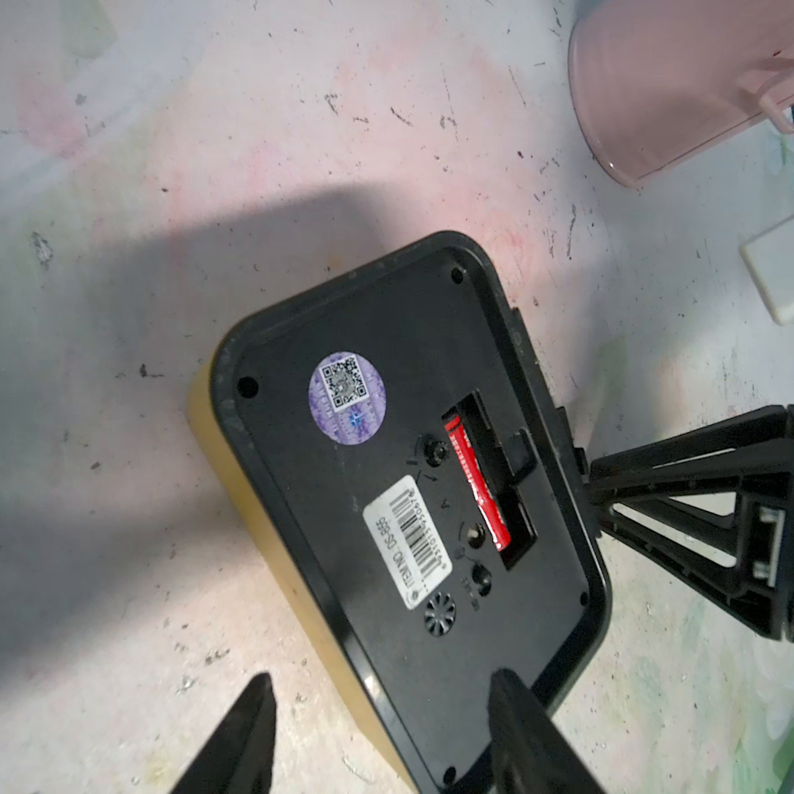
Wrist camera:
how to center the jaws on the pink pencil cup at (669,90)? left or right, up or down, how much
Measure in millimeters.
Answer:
right: 132, up: 123
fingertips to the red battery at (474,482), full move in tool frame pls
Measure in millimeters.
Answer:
right: 28, up: 9, forward: 54
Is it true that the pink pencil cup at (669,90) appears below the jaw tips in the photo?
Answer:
no
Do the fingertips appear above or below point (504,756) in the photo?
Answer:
above
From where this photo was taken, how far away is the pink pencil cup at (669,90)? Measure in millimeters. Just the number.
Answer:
205
